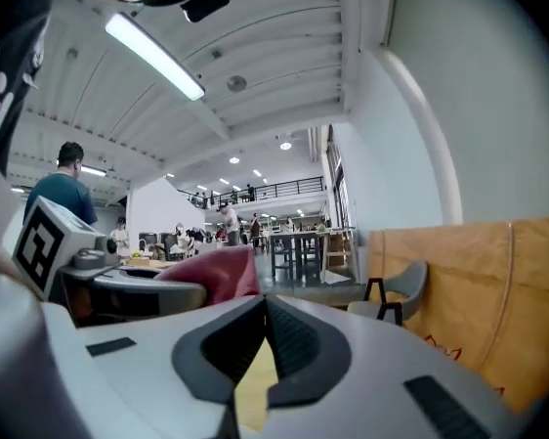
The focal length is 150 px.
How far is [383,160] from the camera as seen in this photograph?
1.230 meters

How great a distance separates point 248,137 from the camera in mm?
2167

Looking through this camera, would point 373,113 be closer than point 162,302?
No

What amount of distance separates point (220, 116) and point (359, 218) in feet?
8.961

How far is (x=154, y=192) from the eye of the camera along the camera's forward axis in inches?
146.44

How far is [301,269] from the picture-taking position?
2.478m

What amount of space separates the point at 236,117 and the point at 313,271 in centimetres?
292.5

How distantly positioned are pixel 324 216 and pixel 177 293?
19.441 feet

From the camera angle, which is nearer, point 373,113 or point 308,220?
point 373,113

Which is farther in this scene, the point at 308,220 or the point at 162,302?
the point at 308,220

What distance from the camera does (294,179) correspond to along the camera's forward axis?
17.577 ft

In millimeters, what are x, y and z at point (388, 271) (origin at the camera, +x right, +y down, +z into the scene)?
(1078, 480, 1155)

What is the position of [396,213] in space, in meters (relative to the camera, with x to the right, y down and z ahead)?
(1.112, -0.055, 1.135)

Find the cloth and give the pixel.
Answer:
(226, 275)

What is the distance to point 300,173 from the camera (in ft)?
17.326

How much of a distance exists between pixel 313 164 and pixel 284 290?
15.397ft

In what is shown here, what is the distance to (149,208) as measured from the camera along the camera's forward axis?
359.0cm

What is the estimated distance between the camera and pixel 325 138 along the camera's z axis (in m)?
5.042
